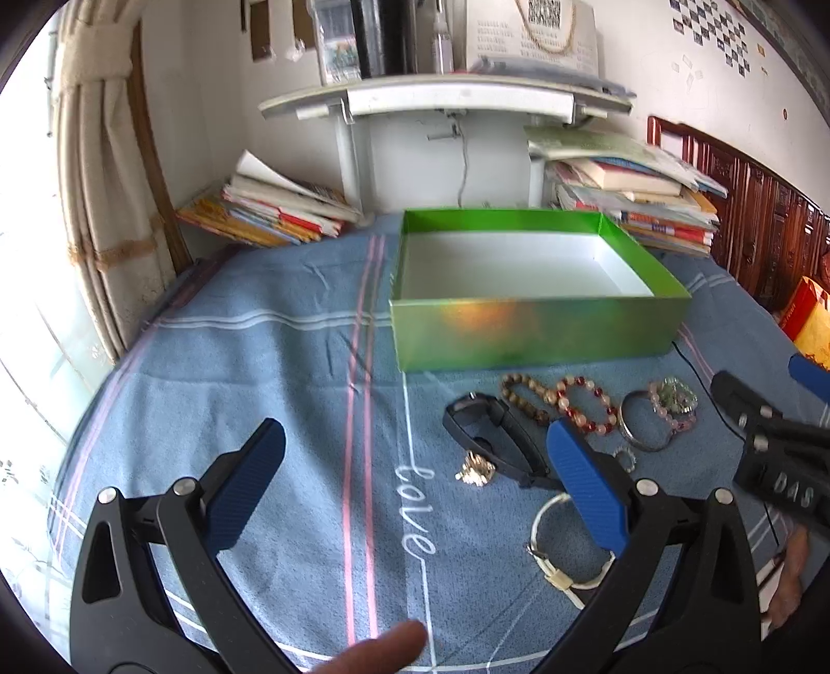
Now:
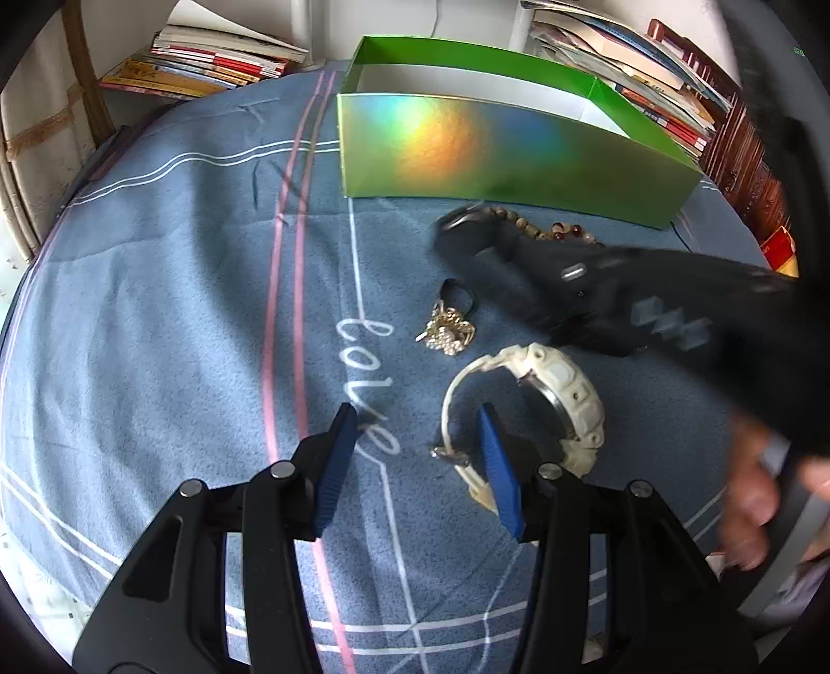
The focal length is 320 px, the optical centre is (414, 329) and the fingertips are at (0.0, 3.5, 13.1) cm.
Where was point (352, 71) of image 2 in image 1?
[399, 251]
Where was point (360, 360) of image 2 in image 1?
[411, 494]
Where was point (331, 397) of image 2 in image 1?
[391, 517]
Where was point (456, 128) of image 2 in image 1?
[479, 322]
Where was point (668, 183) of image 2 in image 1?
[664, 315]
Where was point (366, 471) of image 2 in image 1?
[411, 564]
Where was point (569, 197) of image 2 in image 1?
[576, 350]
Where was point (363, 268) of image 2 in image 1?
[414, 430]
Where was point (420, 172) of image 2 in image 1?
[454, 352]
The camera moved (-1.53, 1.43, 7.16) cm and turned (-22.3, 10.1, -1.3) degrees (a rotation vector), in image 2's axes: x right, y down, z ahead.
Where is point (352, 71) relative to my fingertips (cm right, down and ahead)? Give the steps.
In image 1: (399, 251)
Lens distortion: too large to triangulate
Estimated depth ~ 15.9 cm
Right of the camera ~ -4.1 cm
Down from the camera ~ -17.2 cm
From the fingertips = (right, down, depth) - fingertips = (-4.1, -17.2, 15.9) - (0.0, 3.5, 13.1) = (-4.1, -20.7, 2.8) cm
Between the fingers? no
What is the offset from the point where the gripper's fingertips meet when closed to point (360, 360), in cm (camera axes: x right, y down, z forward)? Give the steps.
In image 1: (411, 494)
Lens distortion: small
With the camera's turn undone = (411, 494) rotated by (22.3, -10.1, 1.3) degrees = (355, 357)
Parallax in x = 355 - 360 = -5 px, too small to triangulate
Estimated depth ~ 14.0 cm
Right of the camera = (x - centre x) * depth / focal length = (360 - 414) * 14.0 / 320 = -2.4 cm
Down from the camera = (y - centre y) * depth / focal length = (360 - 329) * 14.0 / 320 = 1.4 cm
From the fingertips = (right, down, depth) - fingertips = (-2.4, 1.4, 14.0) - (0.0, 3.5, 13.1) = (-2.4, -2.1, 0.9) cm
Between the fingers? maybe
